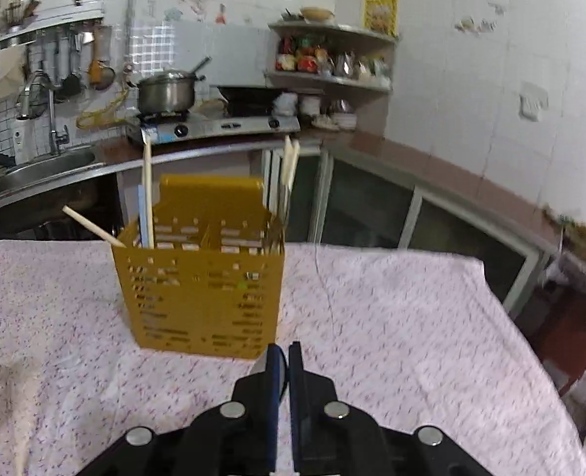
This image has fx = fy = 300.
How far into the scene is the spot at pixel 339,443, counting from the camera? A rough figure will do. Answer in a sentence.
In camera coordinates, the spot at pixel 339,443 has a depth of 6 cm.

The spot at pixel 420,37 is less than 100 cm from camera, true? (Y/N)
N.

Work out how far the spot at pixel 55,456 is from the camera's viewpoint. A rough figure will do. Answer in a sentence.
By my estimate, the spot at pixel 55,456 is 15 cm from the camera.

